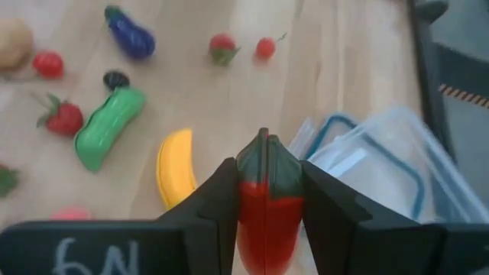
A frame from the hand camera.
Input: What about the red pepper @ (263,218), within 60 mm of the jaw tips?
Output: Yes.
